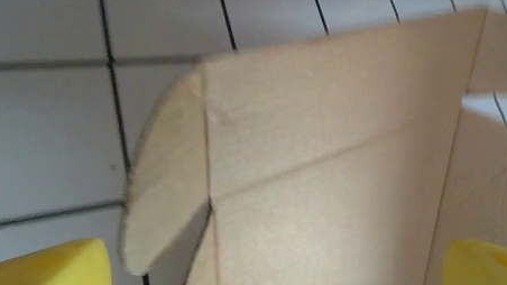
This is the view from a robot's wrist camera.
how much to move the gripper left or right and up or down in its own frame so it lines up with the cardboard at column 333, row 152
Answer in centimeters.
right 2.4 cm / down 2.6 cm
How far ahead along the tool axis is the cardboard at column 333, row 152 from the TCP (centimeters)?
8.1 cm
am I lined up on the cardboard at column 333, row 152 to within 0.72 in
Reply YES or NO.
NO
